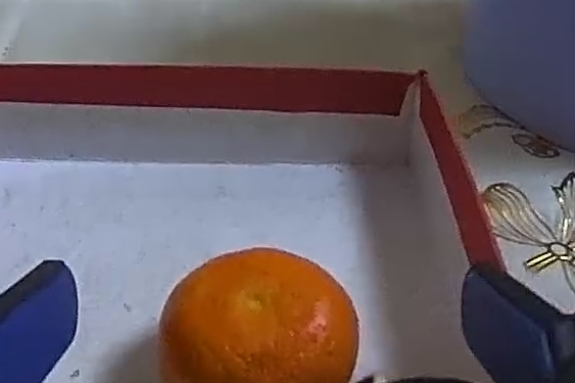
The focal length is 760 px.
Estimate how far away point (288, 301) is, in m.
0.16
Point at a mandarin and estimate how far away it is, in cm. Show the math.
Location: (257, 340)
Endpoints: (158, 344), (358, 344)
Apparent size = 358 - 158 = 200 px
Actual size ≈ 4.4 cm
Distance from the camera = focal length × actual size / apparent size = 760 × 4.4 / 200 = 16.7 cm
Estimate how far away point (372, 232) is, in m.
0.23
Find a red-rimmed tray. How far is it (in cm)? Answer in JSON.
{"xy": [26, 87], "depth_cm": 24.4}
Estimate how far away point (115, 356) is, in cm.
18.4
